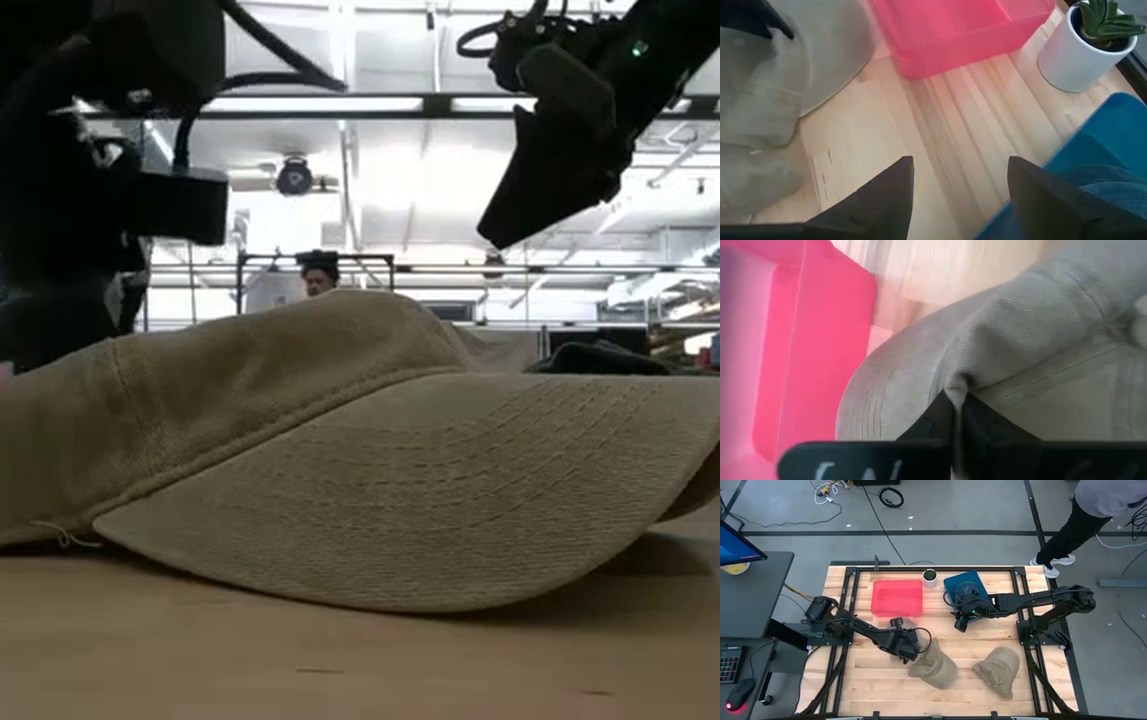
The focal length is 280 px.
- Depth to the blue bin @ <1117, 162>, please. Report lengths in millimeters. Reply in plain English.
- The depth of the blue bin @ <1117, 162> is 294 millimetres.
- Please tell me the depth of the point at <1032, 71> as seen from the camera. Report lengths in millimeters. Reply in plain English.
- From the look of it, the point at <1032, 71> is 340 millimetres from the camera.
- Would you say the point at <734, 141> lies more than 400 millimetres from where the camera is? Yes or no?
- No.
- How far off is the point at <844, 221> from whoever took this picture in millimeters? Reply in plain English.
- The z-distance from the camera to the point at <844, 221> is 58 millimetres.
- From this vantage point, how far off is the point at <955, 86> in millimeters? Reply in plain English.
- The point at <955, 86> lies at roughly 321 millimetres from the camera.
- Tell me: the point at <940, 37> or the point at <821, 128>, which is nearer the camera? Reply in plain English.
- In the comparison between the point at <940, 37> and the point at <821, 128>, the closer to the camera is the point at <821, 128>.
- Based on this photo, what's the distance between the point at <821, 128> and the blue bin @ <1117, 162> in millimeters? Reply in plain English.
- The distance separating the point at <821, 128> and the blue bin @ <1117, 162> is roughly 315 millimetres.
